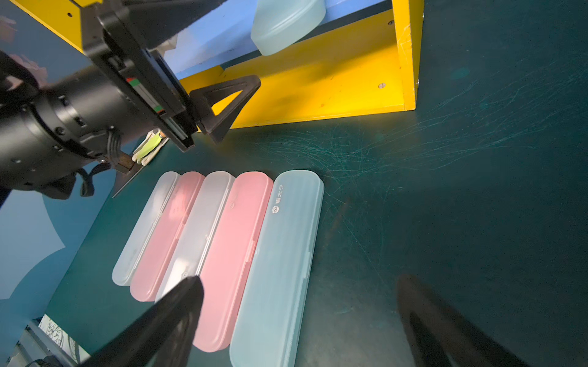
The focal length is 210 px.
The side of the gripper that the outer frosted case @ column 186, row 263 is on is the left.
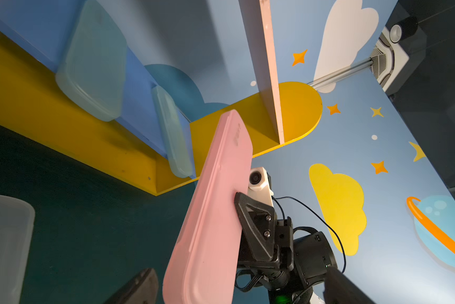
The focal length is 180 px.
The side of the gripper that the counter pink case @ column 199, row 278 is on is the left.
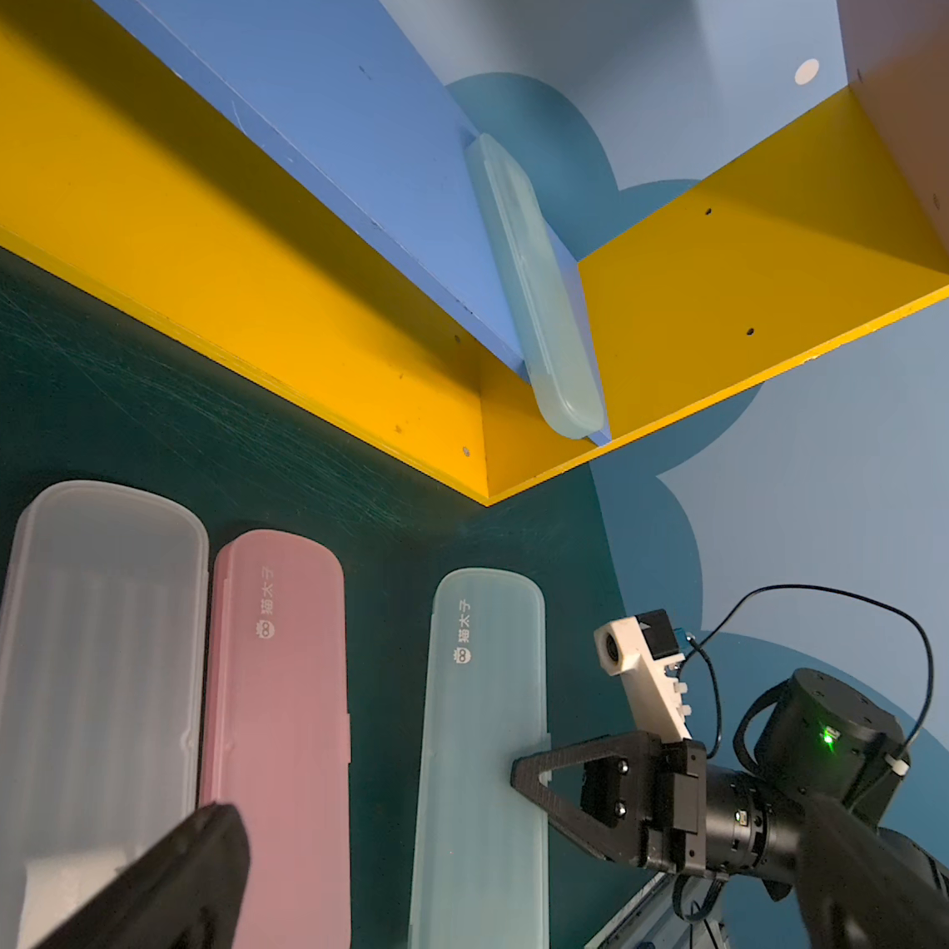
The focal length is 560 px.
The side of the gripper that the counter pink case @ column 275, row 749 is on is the left.
